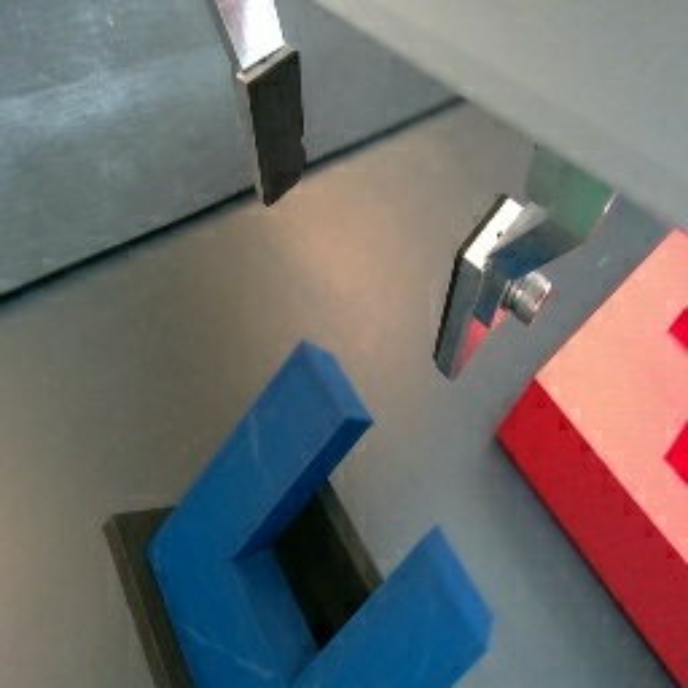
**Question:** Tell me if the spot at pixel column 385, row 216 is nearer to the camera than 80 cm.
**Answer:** Yes.

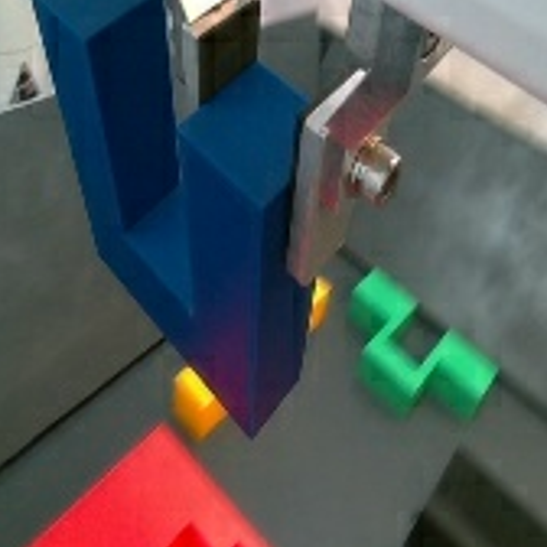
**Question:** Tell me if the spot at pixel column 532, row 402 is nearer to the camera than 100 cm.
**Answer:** Yes.

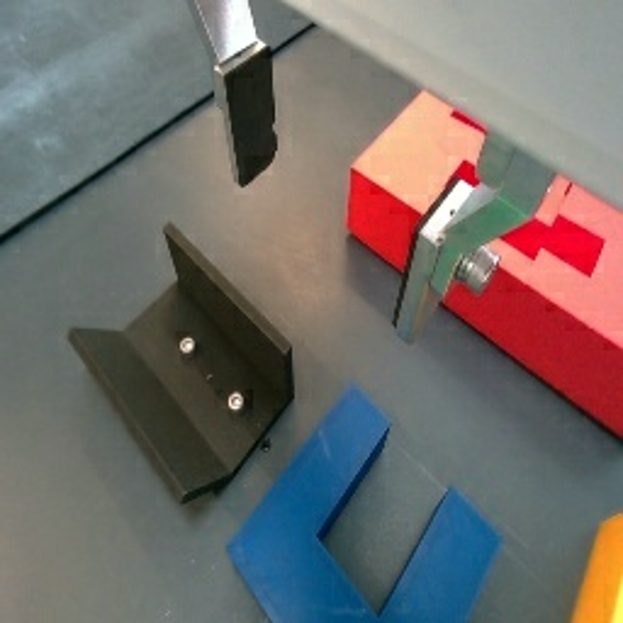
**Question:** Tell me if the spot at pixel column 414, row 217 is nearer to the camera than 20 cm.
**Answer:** No.

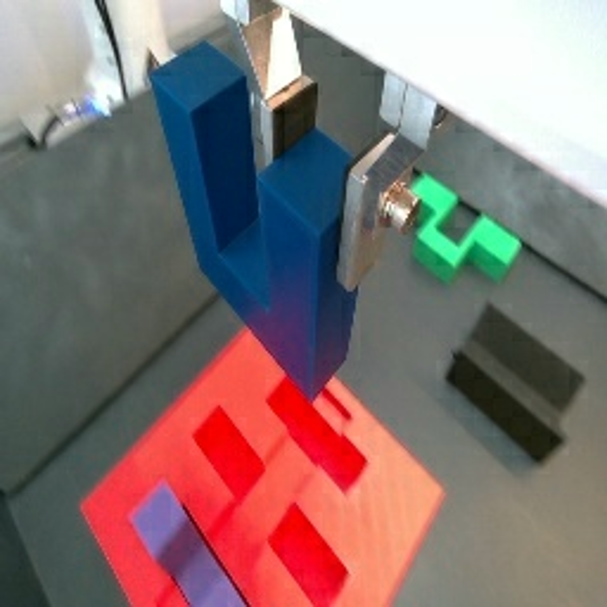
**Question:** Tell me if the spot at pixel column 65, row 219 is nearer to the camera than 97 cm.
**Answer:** Yes.

